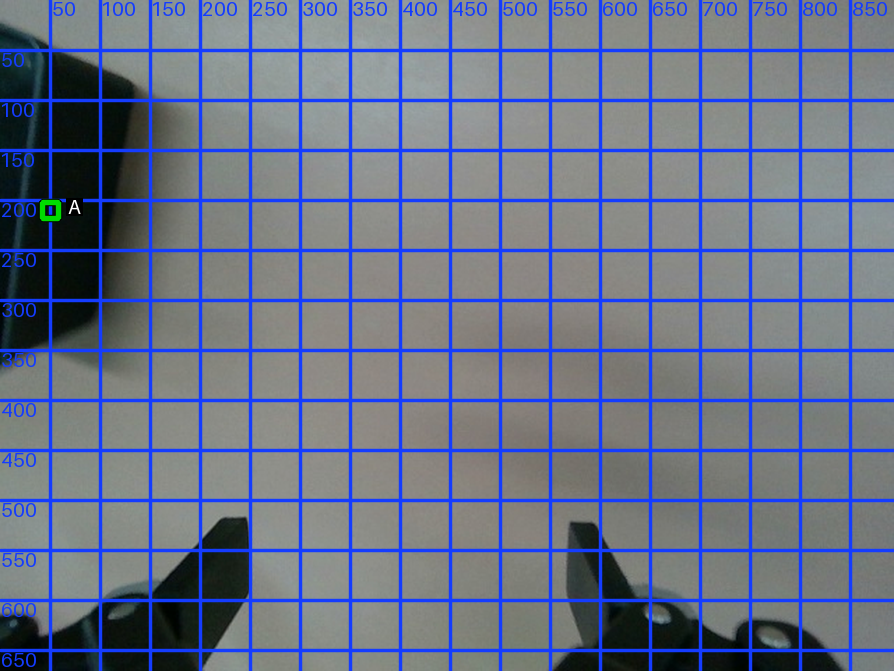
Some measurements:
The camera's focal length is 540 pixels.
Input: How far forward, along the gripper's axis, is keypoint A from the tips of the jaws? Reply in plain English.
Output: Close to 24.0 cm.
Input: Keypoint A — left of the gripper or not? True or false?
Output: true
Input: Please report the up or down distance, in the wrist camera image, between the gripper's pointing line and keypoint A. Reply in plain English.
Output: Target offset 12.5 cm up.
